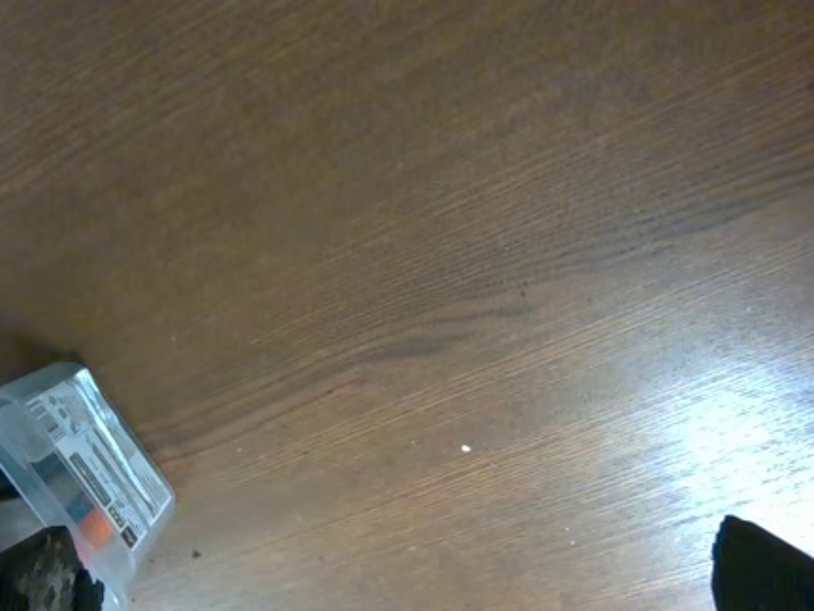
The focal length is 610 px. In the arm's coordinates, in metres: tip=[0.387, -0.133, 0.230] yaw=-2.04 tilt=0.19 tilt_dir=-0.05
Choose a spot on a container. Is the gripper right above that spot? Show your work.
Container: at (42, 423)
Spot straight below the gripper: (411, 292)
Gap right in the picture: about -0.172 m
Gap up in the picture: about -0.055 m
Picture right, in the arm's axes = (cos(yaw), sin(yaw)) = (cos(-2.04), sin(-2.04)) = (-0.452, -0.892)
Picture up, in the arm's axes = (-sin(yaw), cos(yaw)) = (0.892, -0.452)
Move = gap right * picture right + gap up * picture up = -0.172 * (-0.452, -0.892) + (-0.055) * (0.892, -0.452) = (0.029, 0.178) m
Goal = tip + move = (0.387, -0.133) + (0.029, 0.178) = (0.416, 0.045) m
Length of the move = sqrt(0.029^2 + 0.178^2) = 0.180 m
Lined up (within 0.02 m)? 0.180 >= 0.02, so no
